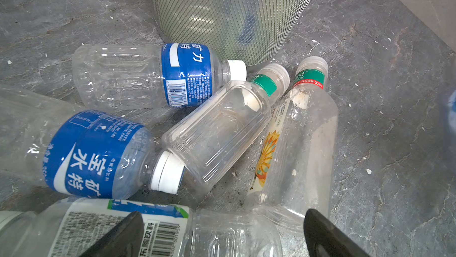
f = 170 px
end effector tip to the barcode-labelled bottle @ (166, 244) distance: 1.5 in
